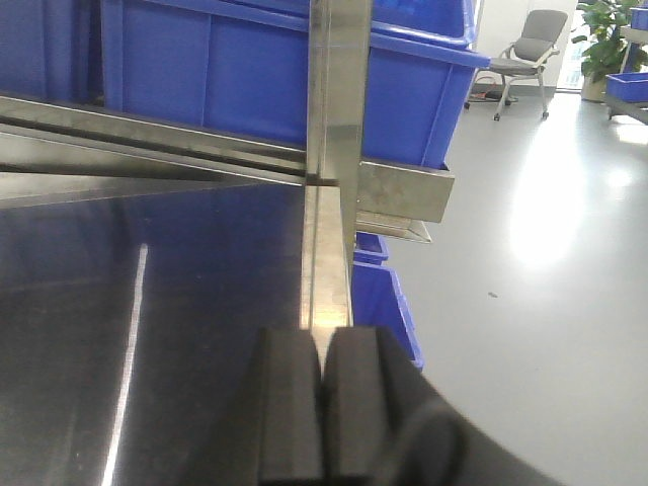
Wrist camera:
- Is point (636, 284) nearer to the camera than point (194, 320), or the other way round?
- point (194, 320)
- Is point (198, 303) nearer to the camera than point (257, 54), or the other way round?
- point (198, 303)
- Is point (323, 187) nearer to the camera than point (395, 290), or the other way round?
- point (323, 187)
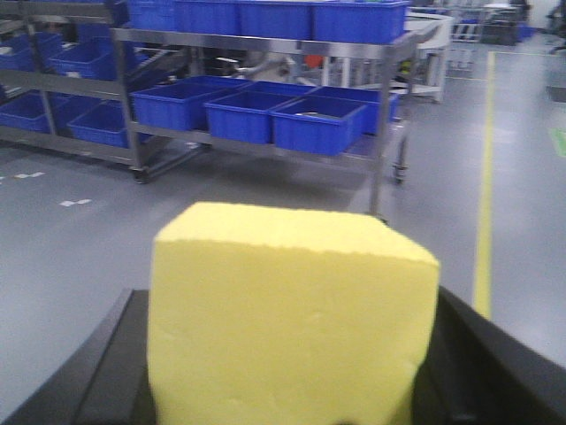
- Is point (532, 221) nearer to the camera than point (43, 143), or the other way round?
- point (532, 221)
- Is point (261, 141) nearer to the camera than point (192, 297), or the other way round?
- point (192, 297)
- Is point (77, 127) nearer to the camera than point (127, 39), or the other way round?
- point (127, 39)
